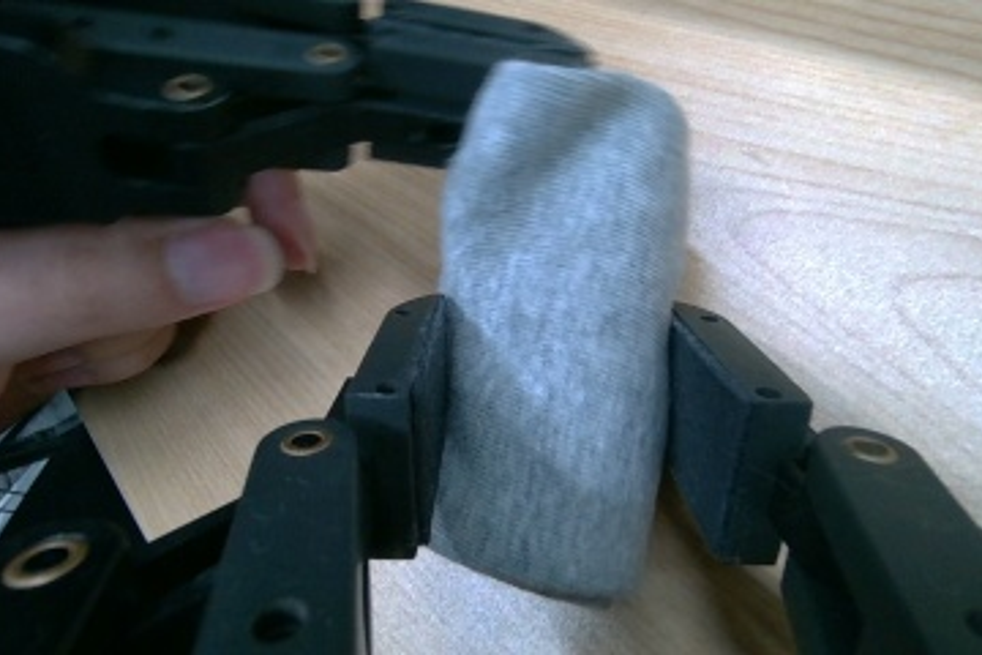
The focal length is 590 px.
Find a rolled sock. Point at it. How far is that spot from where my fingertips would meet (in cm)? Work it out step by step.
Where the fingertips would meet: at (547, 373), depth ≈ 11.2 cm
Rolled sock: at (557, 339), depth ≈ 8.2 cm
Ahead = object depth - fingertip depth = 8.2 - 11.2 = -3.0 cm
Right of the fingertips ≈ -0.1 cm
Down from the fingertips ≈ -0.7 cm
Total distance = √(ahead² + right² + down²) = √((-3.0)² + (-0.1)² + (-0.7)²) = 3.1 cm
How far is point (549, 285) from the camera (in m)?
0.085
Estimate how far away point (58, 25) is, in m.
0.084
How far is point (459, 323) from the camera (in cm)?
9.0
